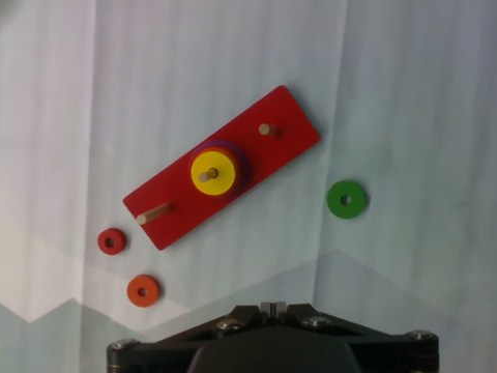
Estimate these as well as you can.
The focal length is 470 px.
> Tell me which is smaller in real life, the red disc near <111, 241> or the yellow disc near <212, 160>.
red disc
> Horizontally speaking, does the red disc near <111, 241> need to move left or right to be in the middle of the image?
right
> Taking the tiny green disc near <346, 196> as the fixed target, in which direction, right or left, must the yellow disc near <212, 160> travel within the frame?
right
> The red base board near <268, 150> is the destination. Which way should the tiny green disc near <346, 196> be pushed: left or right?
left
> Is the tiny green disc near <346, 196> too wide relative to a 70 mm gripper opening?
no
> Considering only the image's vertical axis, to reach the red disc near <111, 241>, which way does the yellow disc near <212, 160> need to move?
down
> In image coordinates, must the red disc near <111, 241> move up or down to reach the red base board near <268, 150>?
up
